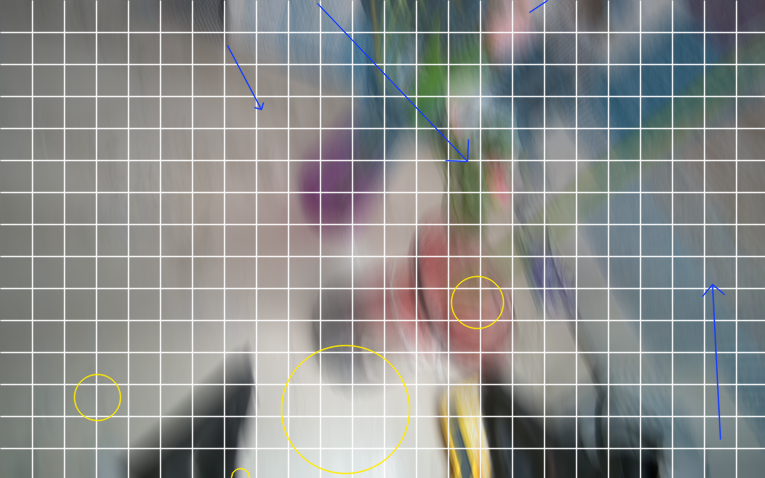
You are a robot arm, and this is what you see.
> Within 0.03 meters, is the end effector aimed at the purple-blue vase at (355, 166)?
yes
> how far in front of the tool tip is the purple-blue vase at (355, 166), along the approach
0.265 meters more.
